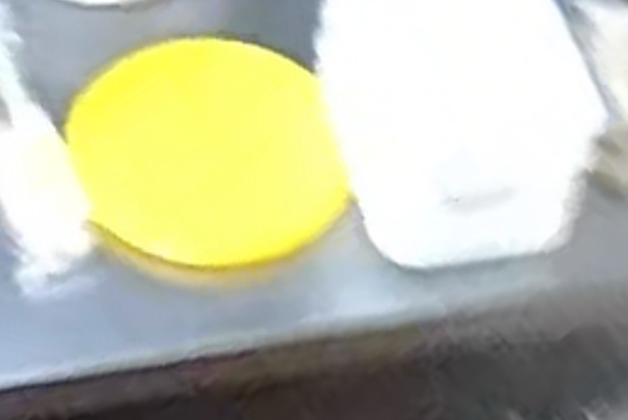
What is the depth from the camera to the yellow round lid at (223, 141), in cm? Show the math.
Edge pixels: (68, 153), (341, 155)
Physical span across the line of sight ≈ 16.7 cm
Apparent span = √((341 - 68)² + (155 - 153)²) = 273 px
Focal length ≈ 1590 px
Depth = focal length × physical span / apparent span = 1590 × 16.7 / 273 = 97.3 cm
